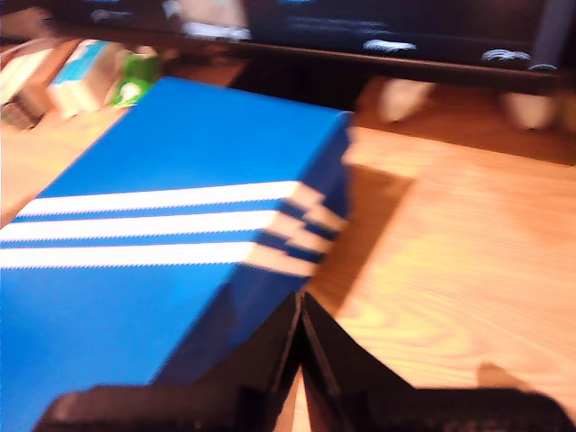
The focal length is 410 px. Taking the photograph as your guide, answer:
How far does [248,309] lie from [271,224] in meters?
0.062

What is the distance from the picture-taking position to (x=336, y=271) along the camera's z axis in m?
0.356

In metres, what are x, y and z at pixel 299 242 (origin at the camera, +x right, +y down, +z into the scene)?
(0.004, 0.020, 0.308)

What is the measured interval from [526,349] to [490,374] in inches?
1.23

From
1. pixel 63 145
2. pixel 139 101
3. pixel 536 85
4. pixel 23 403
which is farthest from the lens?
pixel 63 145

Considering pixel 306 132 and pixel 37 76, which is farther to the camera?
pixel 37 76

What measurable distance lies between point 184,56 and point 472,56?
48.1cm

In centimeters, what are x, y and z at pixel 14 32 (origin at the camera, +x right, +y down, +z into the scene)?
(-47.5, -31.3, 69.7)

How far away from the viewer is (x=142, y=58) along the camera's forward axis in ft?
2.054

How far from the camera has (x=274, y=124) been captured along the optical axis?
303 mm

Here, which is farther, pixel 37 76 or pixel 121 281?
pixel 37 76

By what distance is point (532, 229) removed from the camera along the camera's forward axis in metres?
0.337

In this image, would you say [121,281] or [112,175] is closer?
[121,281]

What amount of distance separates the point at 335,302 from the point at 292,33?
0.226 metres

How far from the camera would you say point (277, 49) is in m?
0.358

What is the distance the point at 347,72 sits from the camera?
0.337 m

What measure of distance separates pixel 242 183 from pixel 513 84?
193mm

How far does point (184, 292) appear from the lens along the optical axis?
0.771 ft

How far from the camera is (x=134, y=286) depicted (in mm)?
246

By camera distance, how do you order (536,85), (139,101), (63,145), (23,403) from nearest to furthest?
1. (23,403)
2. (536,85)
3. (139,101)
4. (63,145)

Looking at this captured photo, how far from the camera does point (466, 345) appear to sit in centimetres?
29.6

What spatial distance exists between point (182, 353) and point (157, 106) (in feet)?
0.732

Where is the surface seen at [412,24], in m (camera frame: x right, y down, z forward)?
(0.082, -0.132, 0.283)
